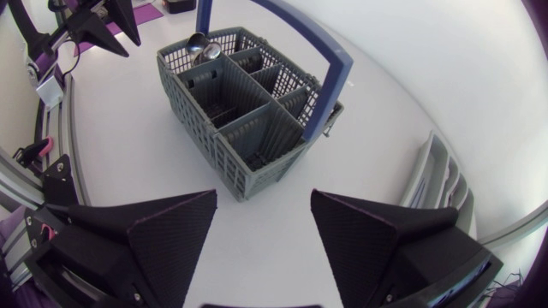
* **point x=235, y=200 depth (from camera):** 260 mm
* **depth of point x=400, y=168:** 356 mm
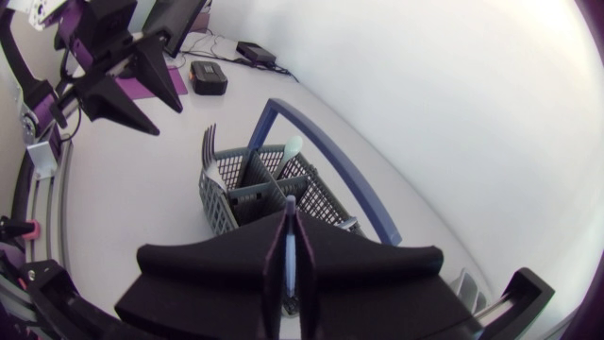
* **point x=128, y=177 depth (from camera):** 306 mm
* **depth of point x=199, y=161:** 405 mm
